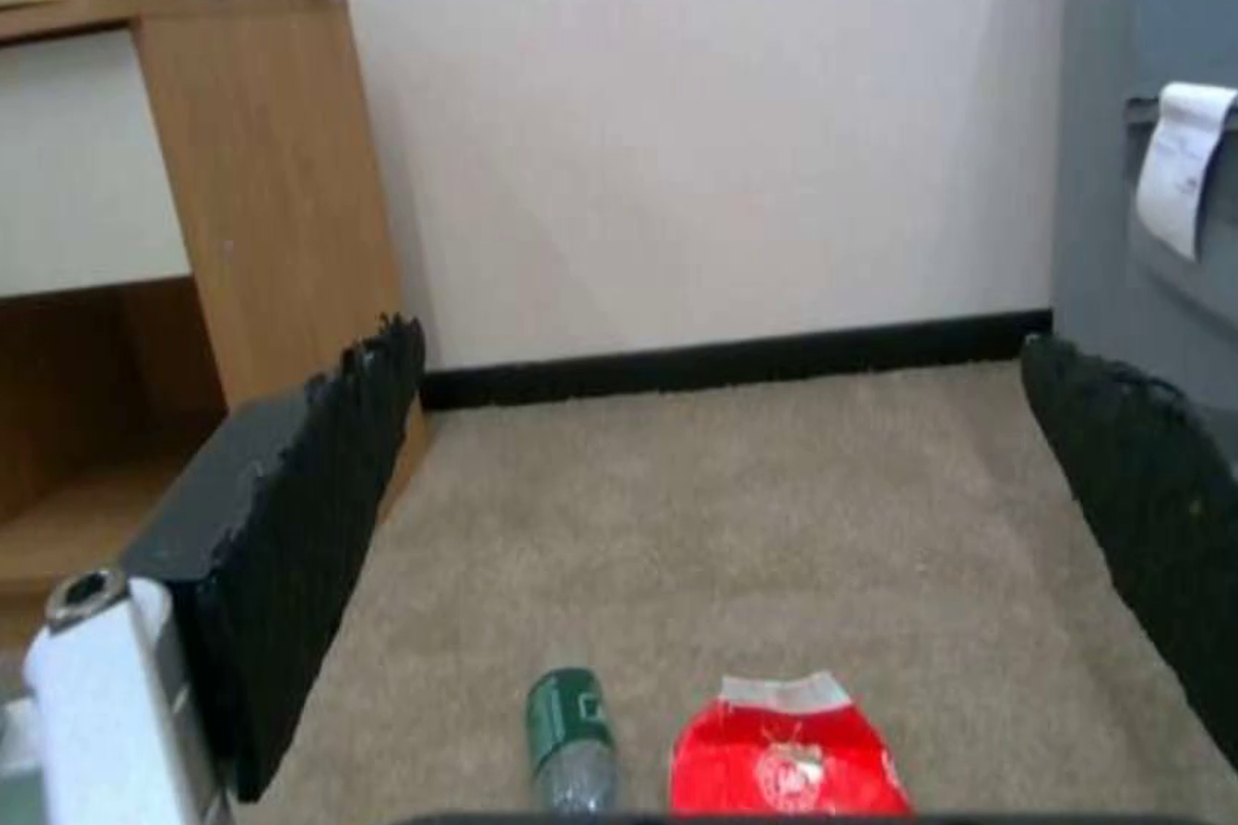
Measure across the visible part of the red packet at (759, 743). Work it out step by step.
True size ≈ 13.7 cm
Edge pixels: (676, 743), (883, 743)
Size in the image = 883 − 676 = 207 px
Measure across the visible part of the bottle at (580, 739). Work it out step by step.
True size ≈ 5.6 cm
Edge pixels: (528, 745), (612, 736)
Size in the image = √((612 − 528)² + (745 − 736)²) = 84 px
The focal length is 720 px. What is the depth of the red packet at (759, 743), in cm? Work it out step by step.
Distance = focal length × true size / size in the image = 720 × 13.7 / 207 = 47.7 cm
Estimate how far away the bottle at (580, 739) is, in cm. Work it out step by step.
Distance = focal length × true size / size in the image = 720 × 5.6 / 84 = 48.0 cm
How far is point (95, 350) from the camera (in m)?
0.891
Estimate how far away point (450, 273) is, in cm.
99.4
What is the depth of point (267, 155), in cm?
67.3
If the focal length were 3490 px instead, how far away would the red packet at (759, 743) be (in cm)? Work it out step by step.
Distance = focal length × true size / size in the image = 3490 × 13.7 / 207 = 231.0 cm
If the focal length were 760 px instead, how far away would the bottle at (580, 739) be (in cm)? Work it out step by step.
Distance = focal length × true size / size in the image = 760 × 5.6 / 84 = 50.7 cm
